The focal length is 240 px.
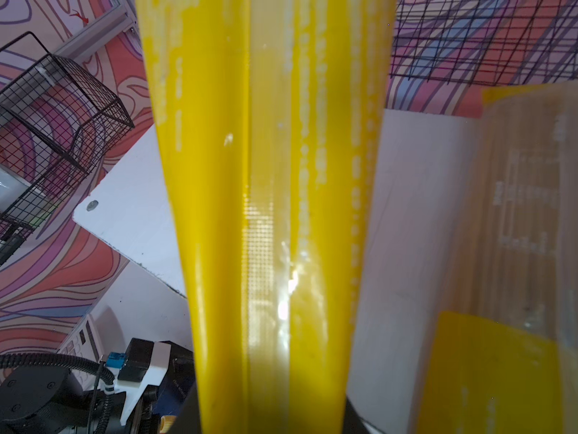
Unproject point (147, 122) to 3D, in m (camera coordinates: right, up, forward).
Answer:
(-0.374, 0.232, 0.599)

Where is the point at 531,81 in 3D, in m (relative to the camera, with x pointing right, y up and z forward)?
(0.288, 0.152, 0.326)

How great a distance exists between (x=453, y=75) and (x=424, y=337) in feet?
1.191

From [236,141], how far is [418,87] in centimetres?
42.2

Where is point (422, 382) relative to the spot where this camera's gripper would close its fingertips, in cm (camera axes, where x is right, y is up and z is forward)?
(7.2, -2.0, 2.5)

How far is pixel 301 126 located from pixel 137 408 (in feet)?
1.218

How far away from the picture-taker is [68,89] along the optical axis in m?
0.419

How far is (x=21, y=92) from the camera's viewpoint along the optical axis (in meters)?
0.362

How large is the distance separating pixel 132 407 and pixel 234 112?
35.5cm

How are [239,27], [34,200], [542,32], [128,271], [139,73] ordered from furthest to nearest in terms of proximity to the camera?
1. [128,271]
2. [139,73]
3. [34,200]
4. [542,32]
5. [239,27]

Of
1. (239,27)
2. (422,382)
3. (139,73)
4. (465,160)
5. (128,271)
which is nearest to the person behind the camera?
(239,27)

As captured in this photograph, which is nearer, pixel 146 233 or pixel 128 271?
pixel 146 233

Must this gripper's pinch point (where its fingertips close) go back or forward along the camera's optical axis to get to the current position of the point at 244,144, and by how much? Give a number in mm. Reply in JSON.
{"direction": "back", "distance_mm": 40}

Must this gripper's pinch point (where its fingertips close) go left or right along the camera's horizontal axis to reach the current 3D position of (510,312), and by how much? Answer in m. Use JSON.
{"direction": "right", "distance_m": 0.099}

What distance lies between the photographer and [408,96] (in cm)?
40.1

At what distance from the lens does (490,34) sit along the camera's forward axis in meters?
0.312

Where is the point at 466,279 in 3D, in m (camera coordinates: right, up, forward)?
(0.081, -0.027, 0.123)

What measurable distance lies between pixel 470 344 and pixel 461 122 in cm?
15.1

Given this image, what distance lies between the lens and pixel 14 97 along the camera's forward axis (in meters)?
0.356

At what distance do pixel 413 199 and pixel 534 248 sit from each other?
6.1 cm

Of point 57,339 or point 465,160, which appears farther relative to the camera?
point 57,339

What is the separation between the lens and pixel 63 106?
1.394 feet

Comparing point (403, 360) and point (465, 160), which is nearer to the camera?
point (403, 360)

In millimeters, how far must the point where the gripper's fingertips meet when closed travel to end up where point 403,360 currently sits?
73

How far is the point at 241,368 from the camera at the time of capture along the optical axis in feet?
0.194

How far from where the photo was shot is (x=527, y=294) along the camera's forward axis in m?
0.108

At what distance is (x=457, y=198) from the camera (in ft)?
0.534
